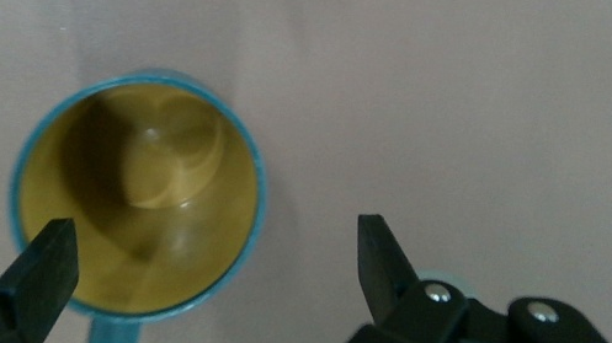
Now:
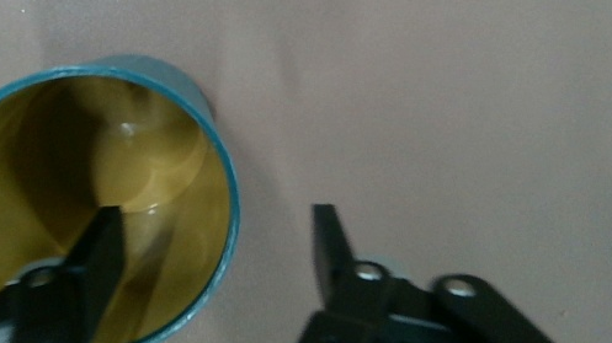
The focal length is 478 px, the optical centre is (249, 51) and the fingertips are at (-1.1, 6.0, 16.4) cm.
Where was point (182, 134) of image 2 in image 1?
[203, 136]
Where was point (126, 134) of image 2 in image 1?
[152, 138]
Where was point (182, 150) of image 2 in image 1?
[203, 151]
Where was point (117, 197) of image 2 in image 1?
[145, 195]
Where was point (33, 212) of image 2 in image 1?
[82, 211]
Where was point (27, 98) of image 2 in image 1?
[73, 112]
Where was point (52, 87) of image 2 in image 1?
[92, 100]
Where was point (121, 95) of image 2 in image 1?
[149, 101]
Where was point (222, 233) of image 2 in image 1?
[246, 222]
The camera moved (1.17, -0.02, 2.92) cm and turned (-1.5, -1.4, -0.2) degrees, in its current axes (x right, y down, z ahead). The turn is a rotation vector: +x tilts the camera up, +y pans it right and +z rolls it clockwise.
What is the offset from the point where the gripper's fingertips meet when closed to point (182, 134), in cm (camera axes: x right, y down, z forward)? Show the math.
In image 1: (203, 136)
Lens distortion: small
Without the rotation = (203, 136) rotated by (1.5, 1.4, 0.2) degrees = (215, 123)
Disparity in x = 215 - 182 = 33 px
Pixels from centre = 215 - 249 = -34 px
Depth = (focal length · move right - pixels from centre · move ahead) / disparity = (478 · 1.17 - (-34) · 2.92) / 33 = (559.26 - (-99.28)) / 33 = 658.54 / 33 = 20.0 cm
Right of the camera = (x - centre x) · depth / focal length = (182 - 249) · 20.0 / 478 = -2.8 cm
Down from the camera = (y - centre y) · depth / focal length = (134 - 51) · 20.0 / 478 = 3.5 cm
Offset = (right, down, depth) - fingertips = (-2.8, 3.5, 20.0) - (-1.1, 6.0, 16.4) = (-1.7, -2.5, 3.6) cm
Would the fingertips close on that exact spot? no
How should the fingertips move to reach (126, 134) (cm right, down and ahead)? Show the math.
In image 1: (152, 138)
Lens distortion: small
Without the rotation = (152, 138) rotated by (1.5, 1.4, 0.2) degrees = (164, 124)
Disparity in x = 164 - 126 = 38 px
Pixels from centre = 164 - 249 = -85 px
Depth = (focal length · move right - pixels from centre · move ahead) / disparity = (478 · 1.17 - (-85) · 2.92) / 38 = (559.26 - (-248.2)) / 38 = 807.46 / 38 = 21.2 cm
Right of the camera = (x - centre x) · depth / focal length = (126 - 249) · 21.2 / 478 = -5.5 cm
Down from the camera = (y - centre y) · depth / focal length = (134 - 51) · 21.2 / 478 = 3.7 cm
Offset = (right, down, depth) - fingertips = (-5.5, 3.7, 21.2) - (-1.1, 6.0, 16.4) = (-4.4, -2.3, 4.8) cm
Would the fingertips close on that exact spot? no
